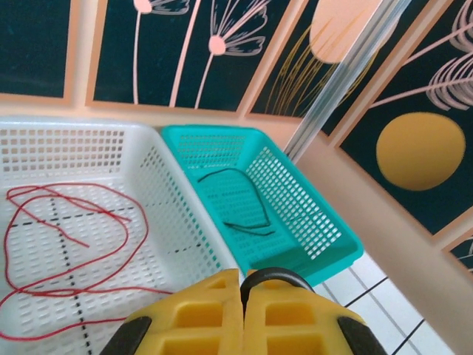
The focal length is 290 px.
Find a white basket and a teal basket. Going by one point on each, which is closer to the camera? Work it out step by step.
White basket: pixel (166, 200), depth ≈ 45.6 cm
Teal basket: pixel (310, 214), depth ≈ 57.7 cm
Comparison: 45.6 < 57.7
Closer: white basket
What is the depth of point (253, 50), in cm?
57.2
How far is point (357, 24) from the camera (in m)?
0.667
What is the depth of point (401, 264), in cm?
69.5
